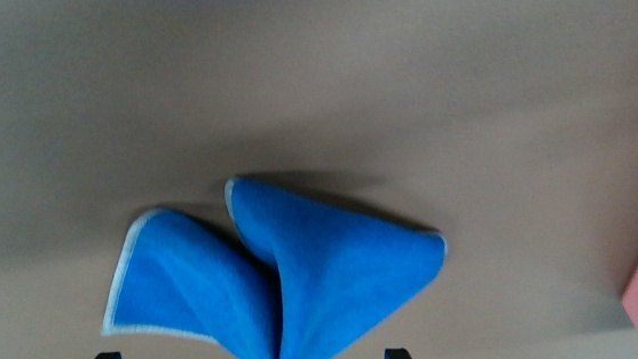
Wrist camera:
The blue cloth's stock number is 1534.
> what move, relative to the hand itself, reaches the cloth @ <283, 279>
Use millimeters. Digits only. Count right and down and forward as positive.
(10, -12, 54)
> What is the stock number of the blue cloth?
The blue cloth's stock number is 1534.
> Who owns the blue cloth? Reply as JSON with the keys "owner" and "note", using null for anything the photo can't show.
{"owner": null, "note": "The photo doesn't show who owns the cloth."}
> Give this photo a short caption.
Blue cloth with pale edging on a plain surface
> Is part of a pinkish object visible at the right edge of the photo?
Yes, it is.
